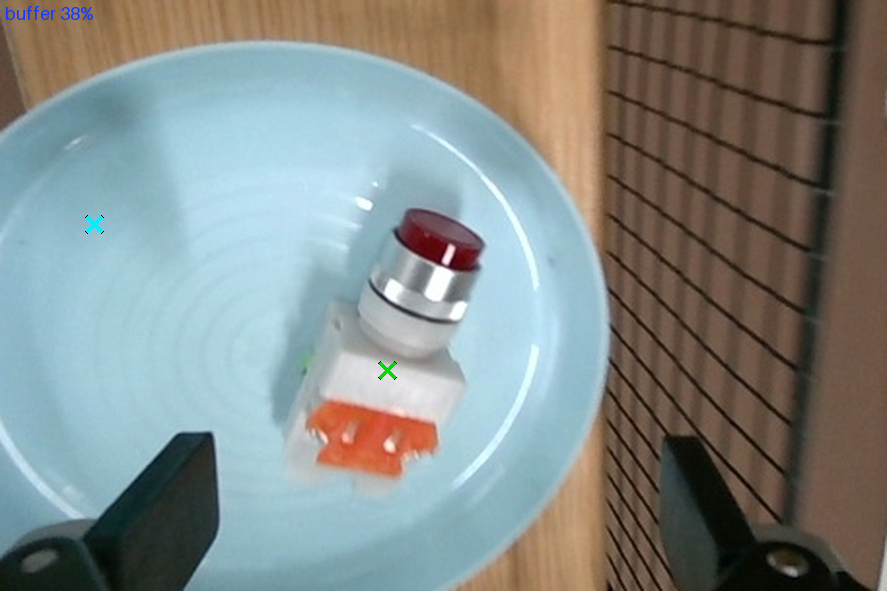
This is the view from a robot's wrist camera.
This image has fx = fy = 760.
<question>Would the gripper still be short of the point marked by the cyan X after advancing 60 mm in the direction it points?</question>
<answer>No</answer>
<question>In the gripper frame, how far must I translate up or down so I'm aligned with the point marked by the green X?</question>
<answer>12 mm up</answer>
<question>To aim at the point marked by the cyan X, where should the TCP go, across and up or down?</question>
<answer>90 mm left / 51 mm up</answer>
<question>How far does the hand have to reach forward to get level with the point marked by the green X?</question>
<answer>37 mm</answer>
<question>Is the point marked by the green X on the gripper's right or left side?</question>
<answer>Left</answer>
